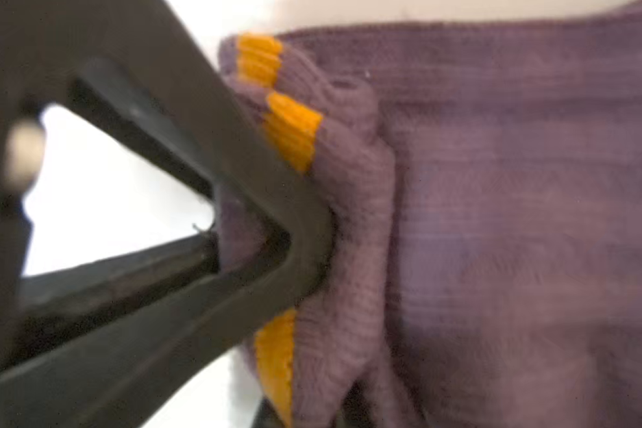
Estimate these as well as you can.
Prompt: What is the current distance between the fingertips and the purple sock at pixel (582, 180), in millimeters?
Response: about 72 millimeters

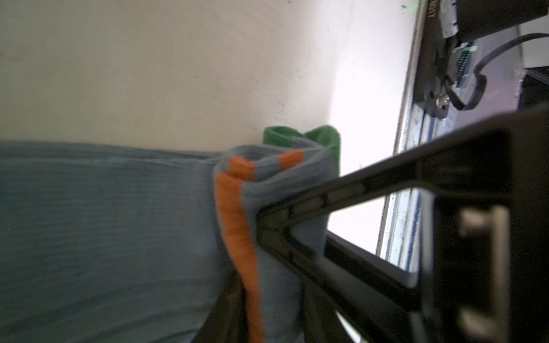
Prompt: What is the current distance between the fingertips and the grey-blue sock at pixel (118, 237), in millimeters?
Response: about 69 millimeters

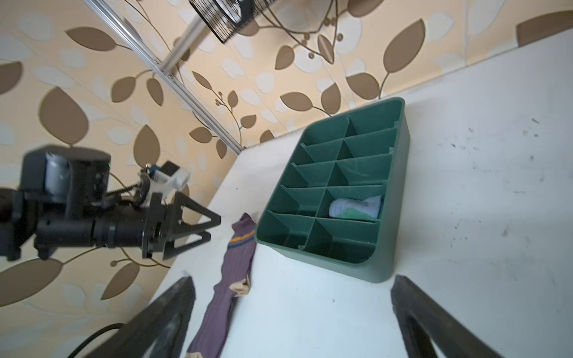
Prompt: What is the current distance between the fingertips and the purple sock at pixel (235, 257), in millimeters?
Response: about 441 millimeters

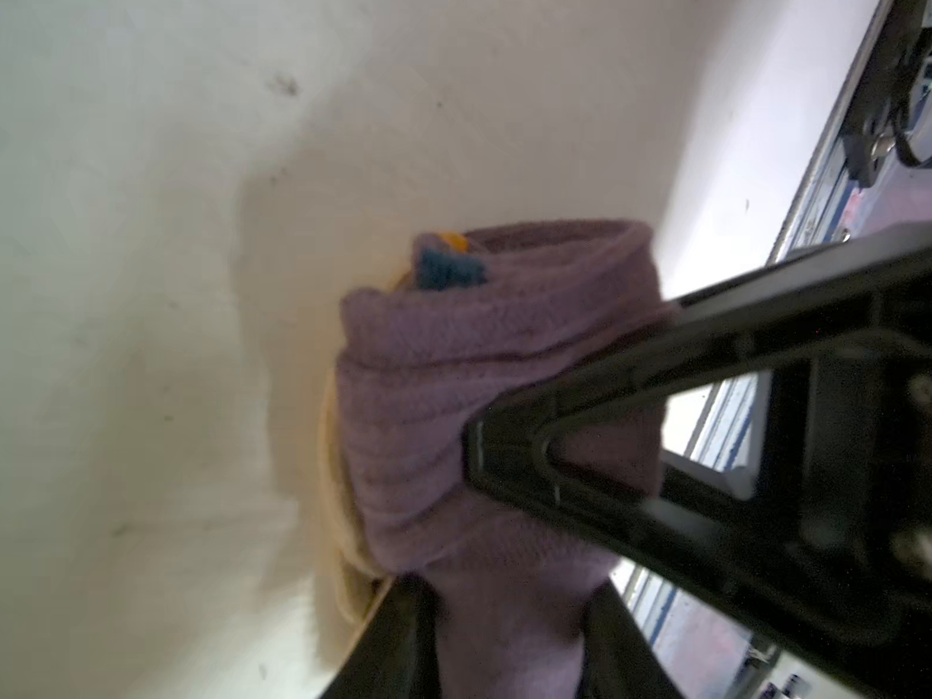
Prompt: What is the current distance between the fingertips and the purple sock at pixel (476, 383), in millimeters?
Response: about 51 millimeters

